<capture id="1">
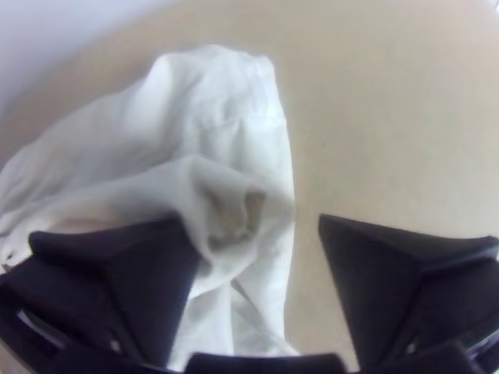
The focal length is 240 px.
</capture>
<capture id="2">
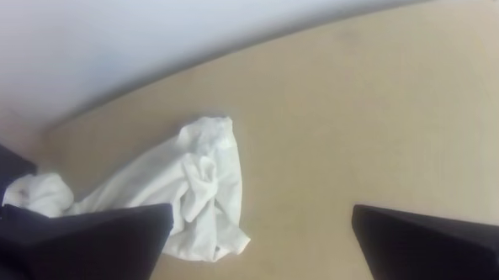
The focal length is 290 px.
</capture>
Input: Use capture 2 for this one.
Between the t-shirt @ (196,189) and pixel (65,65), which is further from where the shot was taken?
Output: pixel (65,65)
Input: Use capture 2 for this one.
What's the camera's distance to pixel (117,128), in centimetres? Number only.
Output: 58.1
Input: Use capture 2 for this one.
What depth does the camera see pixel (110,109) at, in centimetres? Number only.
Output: 63.7
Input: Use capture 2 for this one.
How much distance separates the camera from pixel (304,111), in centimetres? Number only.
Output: 38.7
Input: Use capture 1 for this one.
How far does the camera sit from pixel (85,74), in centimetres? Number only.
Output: 20.9
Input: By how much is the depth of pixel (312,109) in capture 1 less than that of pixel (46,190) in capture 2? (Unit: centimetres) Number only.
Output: 22.8
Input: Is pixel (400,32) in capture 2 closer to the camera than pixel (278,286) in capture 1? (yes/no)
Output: no
